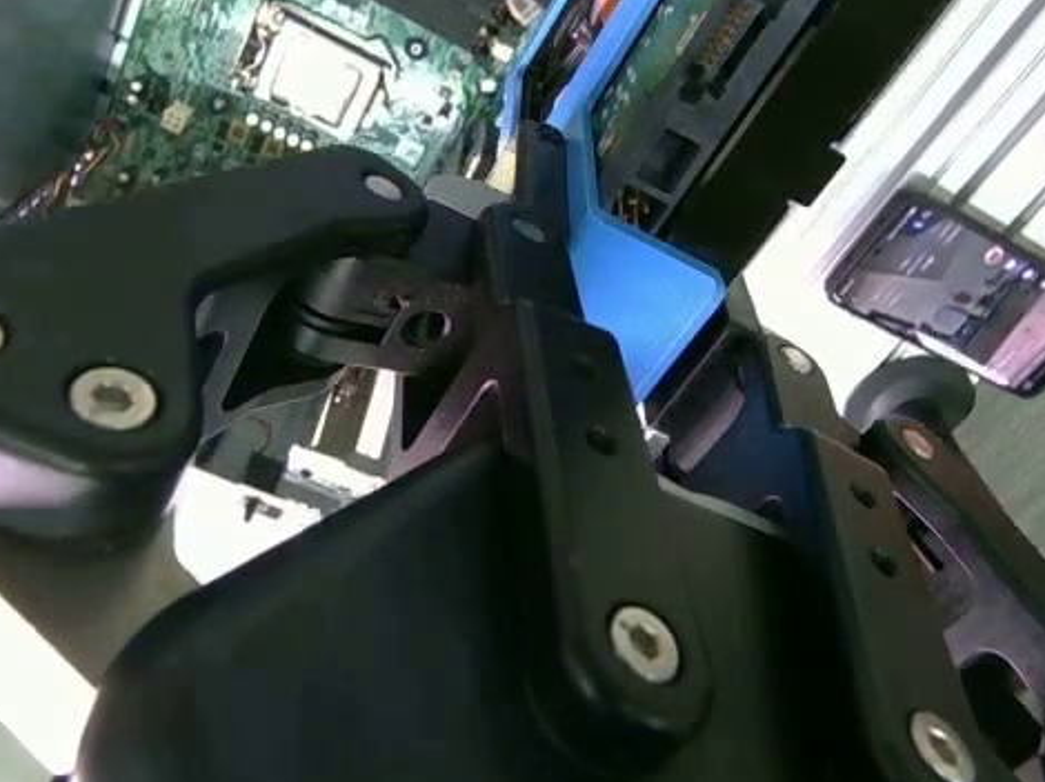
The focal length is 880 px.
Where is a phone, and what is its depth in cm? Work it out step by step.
Location: (930, 276)
Endpoints: (942, 355), (1006, 238)
Span in pixels = √((1006 - 942)² + (355 - 238)²) = 133 px
Physical span ≈ 7.9 cm
Distance = focal length · physical span / span in pixels = 880 · 7.9 / 133 = 52.3 cm
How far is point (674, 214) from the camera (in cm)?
13.0
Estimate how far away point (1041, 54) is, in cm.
44.0
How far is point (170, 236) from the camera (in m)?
0.085
